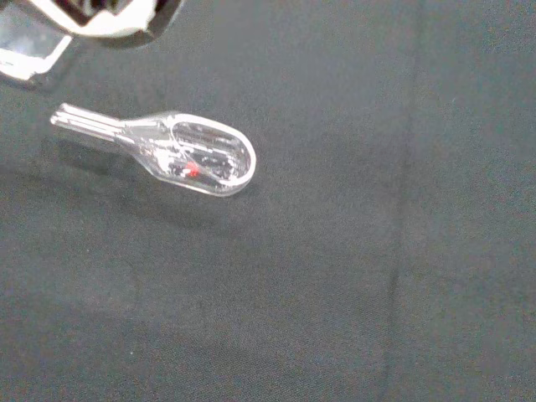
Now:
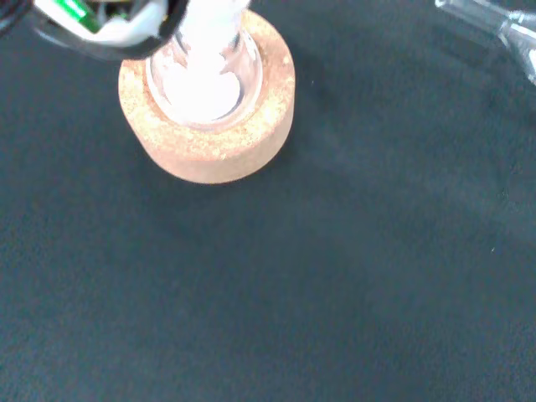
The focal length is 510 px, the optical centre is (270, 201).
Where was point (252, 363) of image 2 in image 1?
out of view
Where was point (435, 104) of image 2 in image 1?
[64, 217]
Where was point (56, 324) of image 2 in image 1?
out of view
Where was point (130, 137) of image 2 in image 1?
out of view
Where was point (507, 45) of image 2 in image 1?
[131, 149]
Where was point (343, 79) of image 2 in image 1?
out of view
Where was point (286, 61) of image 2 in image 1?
out of view
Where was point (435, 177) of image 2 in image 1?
[68, 293]
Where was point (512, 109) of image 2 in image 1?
[144, 207]
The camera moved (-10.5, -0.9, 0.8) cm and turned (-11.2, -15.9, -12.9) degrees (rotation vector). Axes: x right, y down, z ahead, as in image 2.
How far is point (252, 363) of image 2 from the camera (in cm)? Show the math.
Match in image 1: out of view, so can't triangulate
Depth by eye ~ 21.9 cm
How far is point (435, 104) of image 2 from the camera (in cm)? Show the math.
Match in image 1: (64, 217)
Lens distortion: small
Without the rotation = (64, 217) rotated by (11.2, 15.9, 12.9) degrees = (225, 90)
Shift in x = 225 - 435 = -210 px
Pixels from centre = 225 - 270 = -45 px
Depth = (focal length * move right - pixels from centre * move ahead) / shift = (510 * (-10.5) - (-45) * 0.8) / (-210) = (-5355 - (-36)) / (-210) = -5319 / (-210) = 25.3 cm
